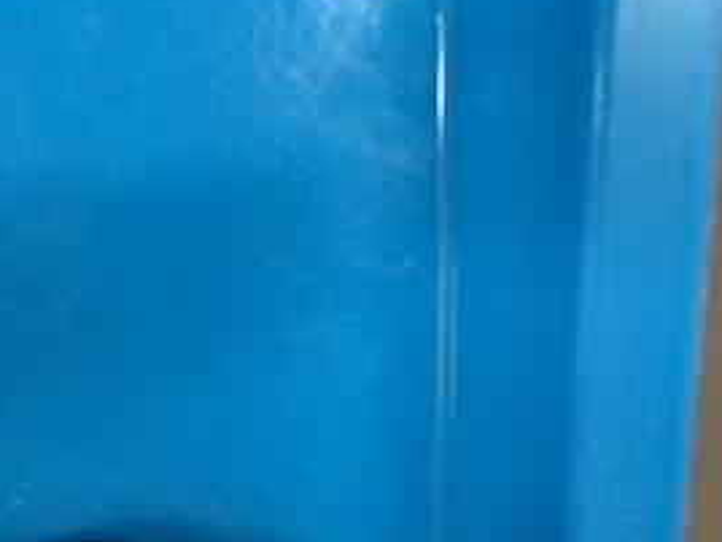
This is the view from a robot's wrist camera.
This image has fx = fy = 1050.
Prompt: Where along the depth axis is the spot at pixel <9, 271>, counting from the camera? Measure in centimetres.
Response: 14.5 cm

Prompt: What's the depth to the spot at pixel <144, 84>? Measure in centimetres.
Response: 14.3 cm

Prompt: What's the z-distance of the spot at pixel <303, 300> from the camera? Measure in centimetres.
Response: 15.1 cm

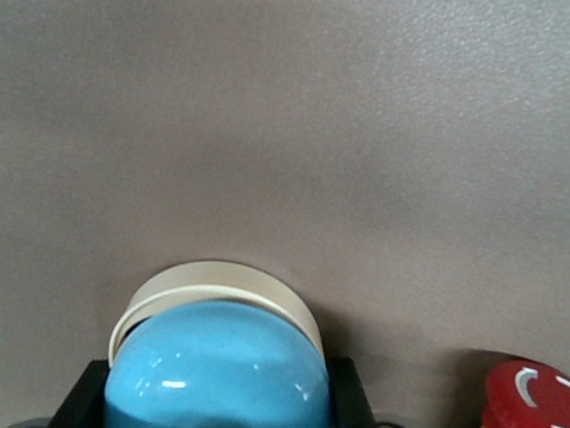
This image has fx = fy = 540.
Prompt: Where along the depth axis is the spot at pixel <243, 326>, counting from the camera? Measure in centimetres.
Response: 13.0 cm

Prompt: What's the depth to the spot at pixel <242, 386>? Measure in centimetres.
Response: 12.3 cm

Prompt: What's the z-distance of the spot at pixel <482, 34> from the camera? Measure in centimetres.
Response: 13.1 cm

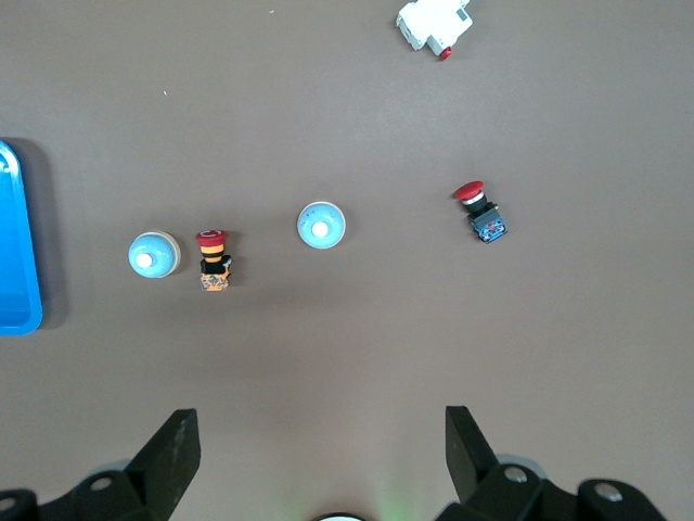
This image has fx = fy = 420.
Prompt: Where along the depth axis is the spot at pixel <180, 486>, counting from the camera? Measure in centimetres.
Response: 13.1 cm

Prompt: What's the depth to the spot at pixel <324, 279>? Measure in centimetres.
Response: 59.2 cm

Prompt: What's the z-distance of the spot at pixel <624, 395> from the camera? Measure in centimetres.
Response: 64.1 cm

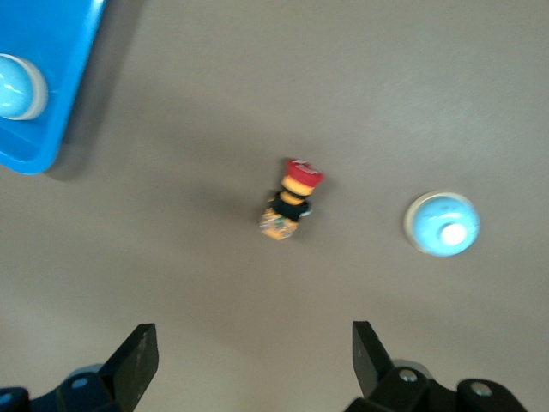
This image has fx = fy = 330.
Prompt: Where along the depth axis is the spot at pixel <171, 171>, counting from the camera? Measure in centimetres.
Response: 35.8 cm

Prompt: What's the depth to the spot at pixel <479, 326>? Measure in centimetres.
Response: 36.4 cm

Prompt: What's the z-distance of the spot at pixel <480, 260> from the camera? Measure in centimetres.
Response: 34.6 cm

